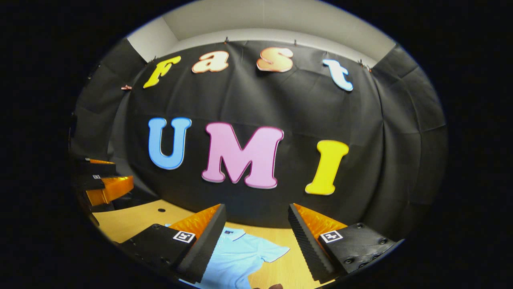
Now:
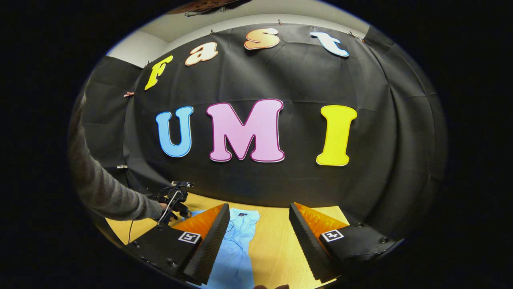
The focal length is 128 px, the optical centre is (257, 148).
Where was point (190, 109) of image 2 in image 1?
[189, 122]
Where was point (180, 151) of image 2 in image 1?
[169, 163]
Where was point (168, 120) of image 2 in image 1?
[161, 128]
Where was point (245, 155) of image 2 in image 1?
[239, 179]
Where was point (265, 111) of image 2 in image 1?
[265, 139]
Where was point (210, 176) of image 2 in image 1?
[197, 194]
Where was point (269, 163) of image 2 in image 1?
[261, 189]
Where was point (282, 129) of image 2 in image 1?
[278, 159]
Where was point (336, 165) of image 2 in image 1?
[323, 194]
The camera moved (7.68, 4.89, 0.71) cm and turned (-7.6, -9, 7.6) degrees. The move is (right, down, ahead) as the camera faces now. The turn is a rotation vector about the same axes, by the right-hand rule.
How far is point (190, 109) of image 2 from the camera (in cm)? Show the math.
Match in image 1: (189, 122)
Lens distortion: too large to triangulate
Estimated depth ≈ 58.1 cm
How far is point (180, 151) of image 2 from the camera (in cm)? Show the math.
Match in image 1: (169, 163)
Lens distortion: too large to triangulate
Estimated depth ≈ 63.7 cm
